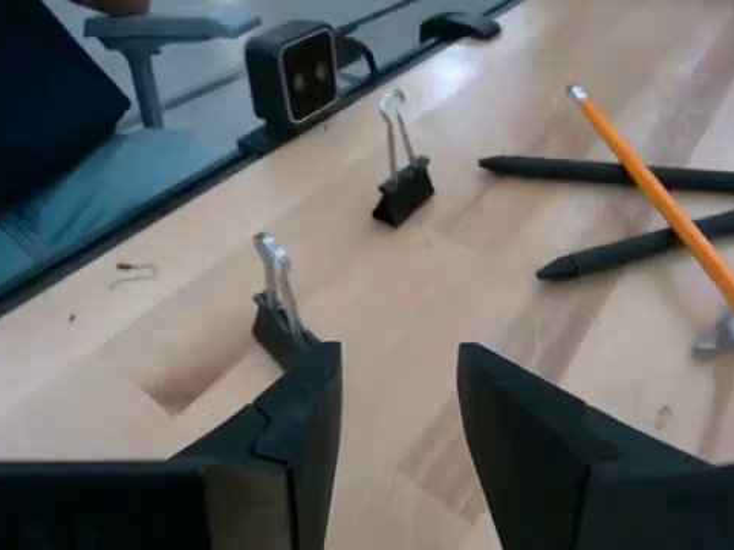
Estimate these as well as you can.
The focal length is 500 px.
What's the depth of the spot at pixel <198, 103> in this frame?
The spot at pixel <198, 103> sits about 1613 mm away.

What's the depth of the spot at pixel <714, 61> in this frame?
The spot at pixel <714, 61> sits about 358 mm away.

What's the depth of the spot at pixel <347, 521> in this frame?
The spot at pixel <347, 521> sits about 137 mm away.

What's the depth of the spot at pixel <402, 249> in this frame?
The spot at pixel <402, 249> sits about 216 mm away.

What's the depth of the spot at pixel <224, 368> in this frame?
The spot at pixel <224, 368> sits about 173 mm away.

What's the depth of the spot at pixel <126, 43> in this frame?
The spot at pixel <126, 43> sits about 695 mm away.

